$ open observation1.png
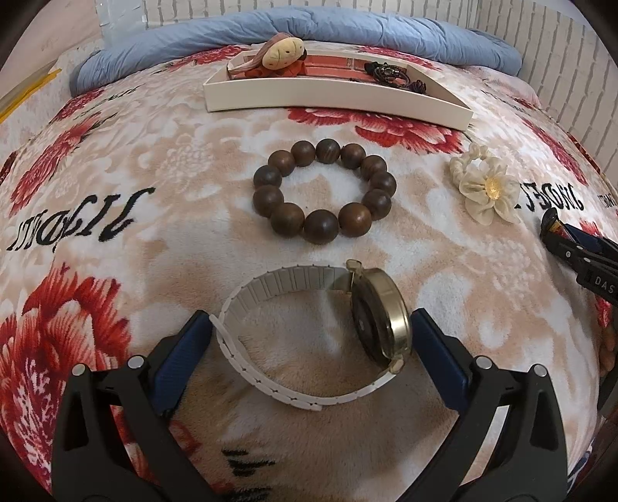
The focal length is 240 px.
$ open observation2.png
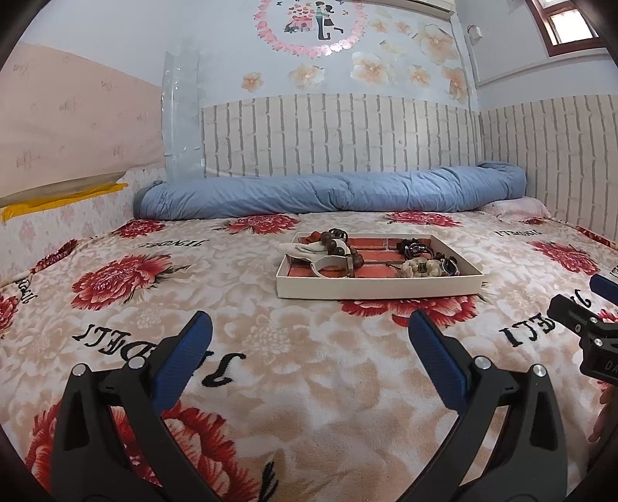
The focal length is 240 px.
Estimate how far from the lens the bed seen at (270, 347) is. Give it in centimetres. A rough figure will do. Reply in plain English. The bed seen at (270, 347) sits about 24 cm away.
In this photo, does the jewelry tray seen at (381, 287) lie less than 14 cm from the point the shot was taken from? No.
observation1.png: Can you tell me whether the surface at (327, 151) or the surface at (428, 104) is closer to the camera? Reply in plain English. Should be the surface at (327, 151).
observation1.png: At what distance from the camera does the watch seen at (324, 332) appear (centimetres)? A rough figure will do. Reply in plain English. 10 cm.
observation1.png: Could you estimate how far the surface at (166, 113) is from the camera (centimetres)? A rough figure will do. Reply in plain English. The depth is 23 cm.
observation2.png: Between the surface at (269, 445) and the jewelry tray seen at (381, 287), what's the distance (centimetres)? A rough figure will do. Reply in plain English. I'd say 25 cm.
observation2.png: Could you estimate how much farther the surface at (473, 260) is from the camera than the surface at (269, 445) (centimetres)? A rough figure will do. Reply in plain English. Depth difference is 30 cm.
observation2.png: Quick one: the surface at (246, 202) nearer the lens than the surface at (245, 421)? No.
